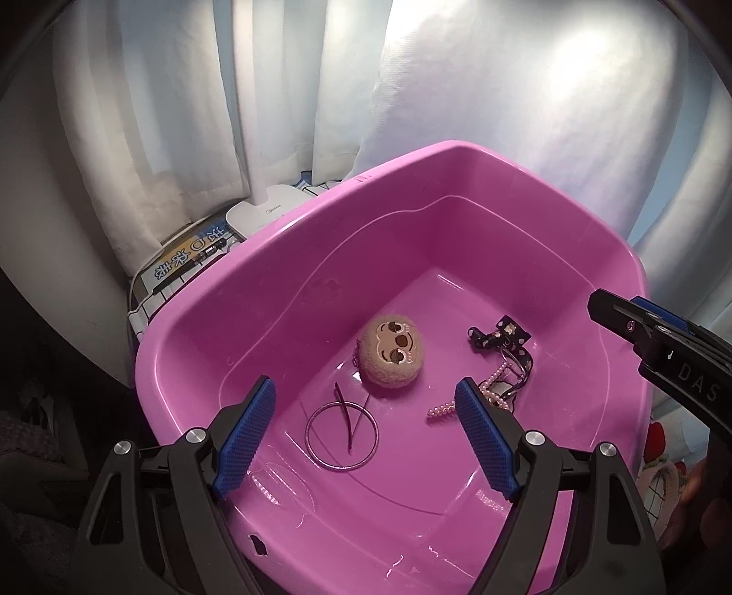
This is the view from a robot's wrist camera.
I'm wondering how far the round fuzzy tan plush charm at (390, 343) is from the pink plastic bin at (448, 236).
Answer: 15.6 centimetres
What's the actual width across the round fuzzy tan plush charm at (390, 343)?
Answer: 6.5 centimetres
Could you estimate how far the round fuzzy tan plush charm at (390, 343) is from the camera?
Answer: 27.5 centimetres
